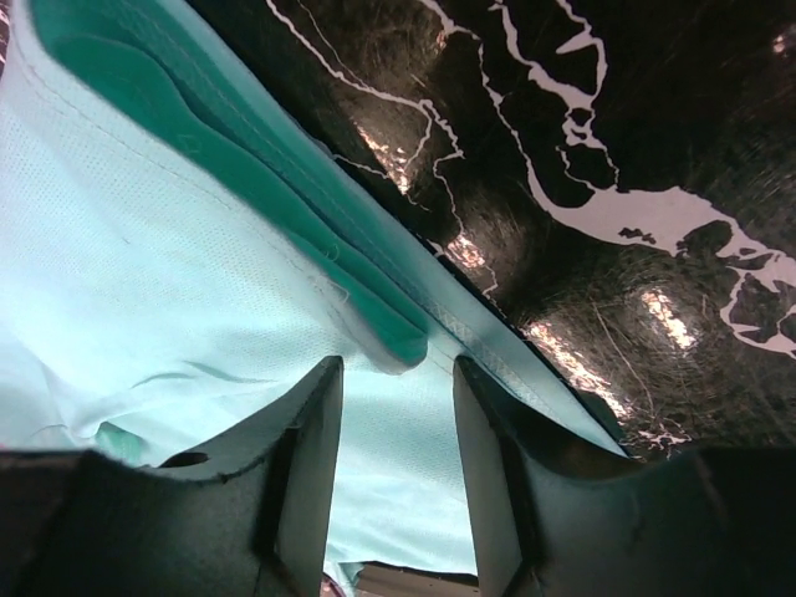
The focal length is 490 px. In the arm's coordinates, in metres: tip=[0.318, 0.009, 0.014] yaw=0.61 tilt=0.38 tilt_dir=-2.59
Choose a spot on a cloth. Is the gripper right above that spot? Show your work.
Cloth: pixel (192, 254)
Spot straight below the gripper: (397, 367)
Gap right in the picture ≈ -0.063 m
Gap up in the picture ≈ 0.029 m
Picture right, in the arm's axes = (cos(yaw), sin(yaw)) = (cos(0.61), sin(0.61)) = (0.820, 0.573)
Picture up, in the arm's axes = (-sin(yaw), cos(yaw)) = (-0.573, 0.820)
Move = gap right * picture right + gap up * picture up = -0.063 * (0.820, 0.573) + 0.029 * (-0.573, 0.820) = (-0.068, -0.012) m
Goal = tip + move = (0.318, 0.009) + (-0.068, -0.012) = (0.250, -0.003) m
Length of the move = sqrt((-0.068)^2 + (-0.012)^2) = 0.069 m
Lined up (within 0.02 m)? 0.069 >= 0.02, so no
